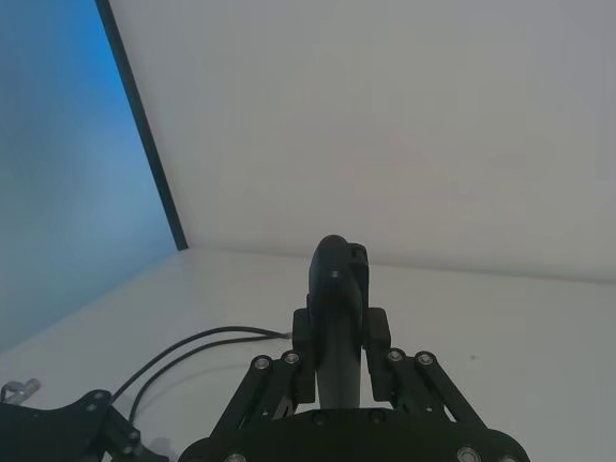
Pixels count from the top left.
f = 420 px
What distance is the spot at pixel (405, 289) from the camera at? Round it. The camera is separated from the spot at pixel (405, 289) by 60 centimetres.
What is the depth value of the spot at pixel (200, 82)? Round it. From the lens, the spot at pixel (200, 82) is about 72 centimetres away.
The spot at pixel (574, 270): more than 80 centimetres from the lens or not? Yes or no? no
Is the spot at pixel (487, 77) or is the spot at pixel (206, 140) the farther one from the camera? Between the spot at pixel (487, 77) and the spot at pixel (206, 140), the more distant from the lens is the spot at pixel (206, 140).
Where along the depth axis is the spot at pixel (253, 117), counting from the camera? Round it. The spot at pixel (253, 117) is at a depth of 71 centimetres.
Given 50 centimetres, is the spot at pixel (419, 219) nearer the camera than that? Yes or no? no
The spot at pixel (419, 219) to the spot at pixel (200, 82), how far? Round it. The distance of the spot at pixel (419, 219) from the spot at pixel (200, 82) is about 43 centimetres.
